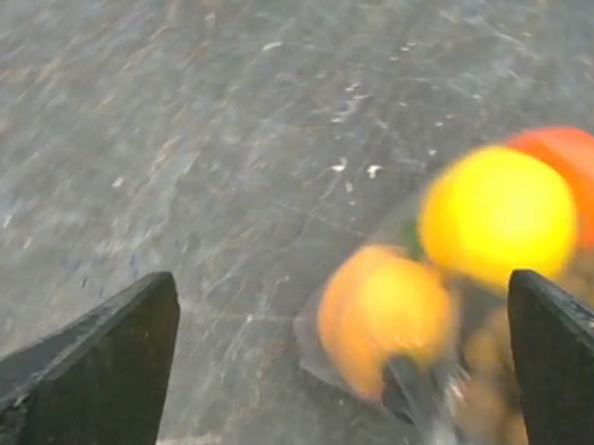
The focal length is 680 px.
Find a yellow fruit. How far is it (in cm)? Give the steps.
Pixel: (499, 210)
Opposite edges: (429, 188), (572, 249)
Apparent span = √((572 - 429)² + (249 - 188)²) = 155 px
Actual span ≈ 7.9 cm
Distance from the camera = focal length · actual span / apparent span = 680 · 7.9 / 155 = 34.7 cm
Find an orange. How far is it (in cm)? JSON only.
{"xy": [387, 305], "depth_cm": 34.2}
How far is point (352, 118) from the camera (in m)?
0.52
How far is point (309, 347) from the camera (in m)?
0.43
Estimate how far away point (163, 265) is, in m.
0.45
